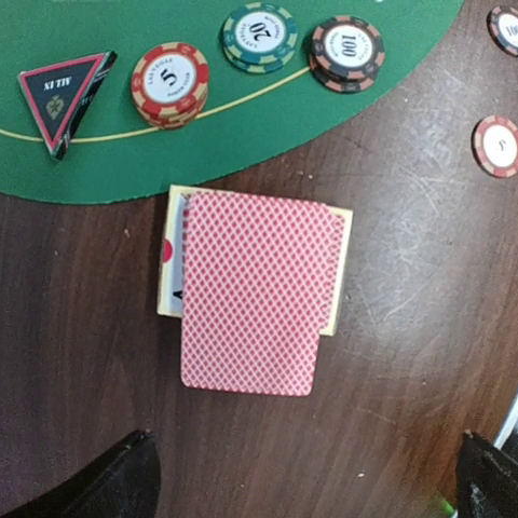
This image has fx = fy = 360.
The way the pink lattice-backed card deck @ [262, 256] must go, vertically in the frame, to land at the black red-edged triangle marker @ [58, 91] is up.
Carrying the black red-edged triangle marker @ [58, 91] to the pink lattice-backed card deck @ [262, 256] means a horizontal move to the right in the frame.
